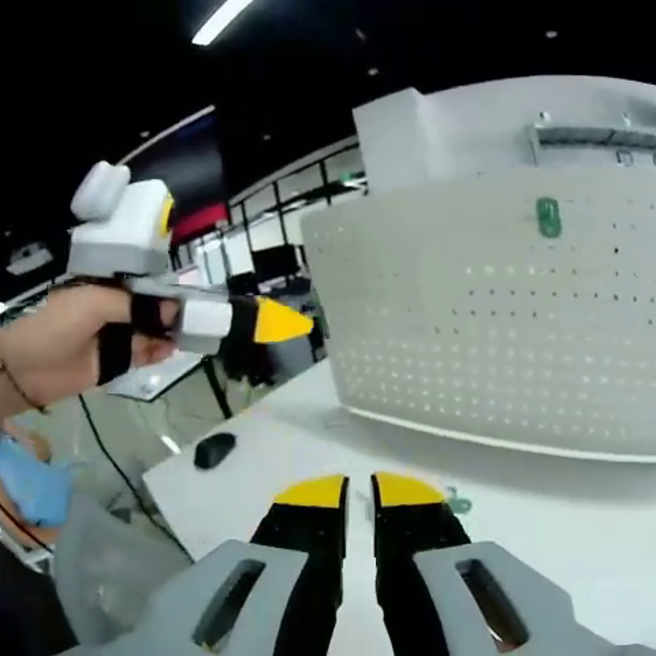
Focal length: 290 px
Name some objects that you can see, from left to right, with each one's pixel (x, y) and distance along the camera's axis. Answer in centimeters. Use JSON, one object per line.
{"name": "black computer mouse", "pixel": [212, 450], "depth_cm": 45.4}
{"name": "black monitor", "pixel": [245, 283], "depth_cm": 284.4}
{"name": "black monitor", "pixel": [274, 263], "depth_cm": 295.2}
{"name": "green carabiner", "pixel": [547, 208], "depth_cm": 23.8}

